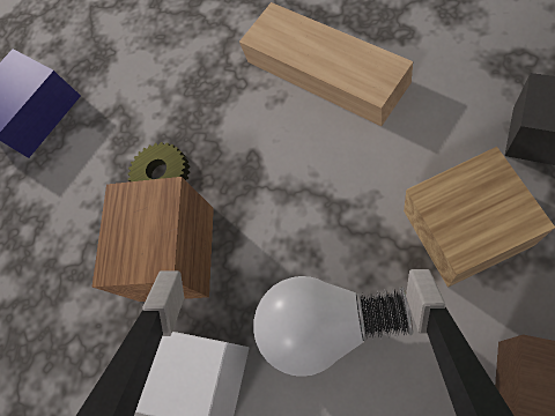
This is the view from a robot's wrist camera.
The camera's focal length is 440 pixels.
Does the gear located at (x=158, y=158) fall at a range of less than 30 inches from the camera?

Yes.

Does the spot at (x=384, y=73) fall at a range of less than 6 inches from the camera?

No.

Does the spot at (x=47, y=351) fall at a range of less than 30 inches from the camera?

Yes.

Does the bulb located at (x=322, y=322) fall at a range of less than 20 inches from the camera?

Yes.

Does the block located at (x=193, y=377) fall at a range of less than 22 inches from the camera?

Yes.

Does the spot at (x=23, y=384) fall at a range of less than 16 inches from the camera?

Yes.

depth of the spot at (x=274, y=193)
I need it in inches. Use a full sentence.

The picture puts the spot at (x=274, y=193) at a depth of 11.8 inches.

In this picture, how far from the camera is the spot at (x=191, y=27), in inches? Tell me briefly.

The depth of the spot at (x=191, y=27) is 14.5 inches.

